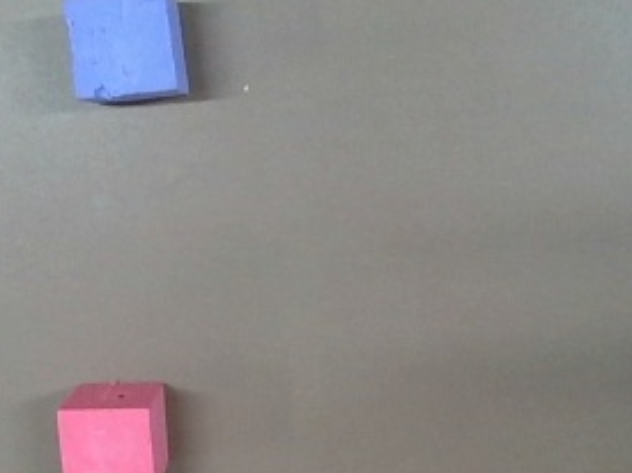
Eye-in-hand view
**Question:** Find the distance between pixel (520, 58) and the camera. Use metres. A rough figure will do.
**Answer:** Somewhere near 0.59 m.

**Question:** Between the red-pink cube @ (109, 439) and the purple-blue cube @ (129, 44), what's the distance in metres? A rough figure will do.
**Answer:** Close to 0.24 m.

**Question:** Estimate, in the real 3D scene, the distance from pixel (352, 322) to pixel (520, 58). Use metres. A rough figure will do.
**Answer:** approx 0.20 m

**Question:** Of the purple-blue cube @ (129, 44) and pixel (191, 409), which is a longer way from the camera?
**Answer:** Pixel (191, 409) is further away.

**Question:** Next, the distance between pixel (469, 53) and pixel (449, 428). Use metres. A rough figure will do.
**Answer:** They're about 0.25 m apart.

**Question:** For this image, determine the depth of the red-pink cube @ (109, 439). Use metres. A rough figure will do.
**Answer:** Approximately 0.55 m.

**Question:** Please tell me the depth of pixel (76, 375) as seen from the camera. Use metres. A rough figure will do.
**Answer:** Maybe 0.61 m.

